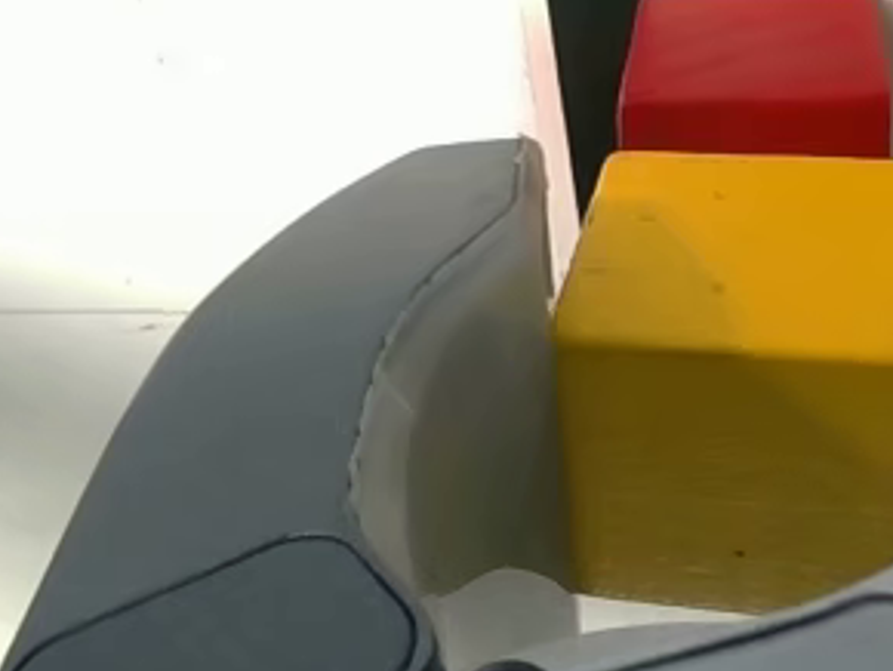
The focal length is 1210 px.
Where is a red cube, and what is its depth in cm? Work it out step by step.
Position in the image: (731, 69)
Opposite edges: (626, 72), (888, 72)
Apparent span = 888 - 626 = 262 px
Real span ≈ 3.9 cm
Distance from the camera = focal length * real span / apparent span = 1210 * 3.9 / 262 = 18.0 cm
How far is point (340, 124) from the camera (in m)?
0.234
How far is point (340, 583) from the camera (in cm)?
7.2
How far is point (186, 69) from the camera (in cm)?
23.3
